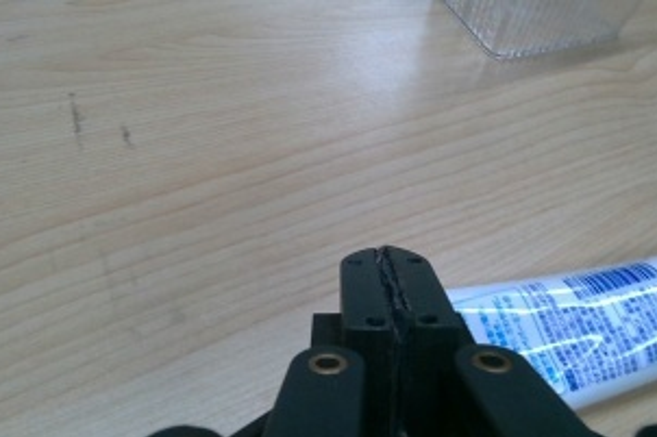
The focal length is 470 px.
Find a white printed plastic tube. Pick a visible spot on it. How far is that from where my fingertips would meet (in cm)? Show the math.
Where the fingertips would meet: at (371, 292), depth ≈ 11.4 cm
White printed plastic tube: at (610, 327), depth ≈ 15.9 cm
Ahead = object depth − fingertip depth = 15.9 − 11.4 = 4.5 cm
Right of the fingertips ≈ 8.5 cm
Down from the fingertips ≈ 1.5 cm
Straight-line distance = √(ahead² + right² + down²) = √(4.5² + 8.5² + 1.5²) = 9.7 cm
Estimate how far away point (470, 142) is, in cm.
24.1
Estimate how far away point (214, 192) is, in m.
0.211
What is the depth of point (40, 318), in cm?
17.4
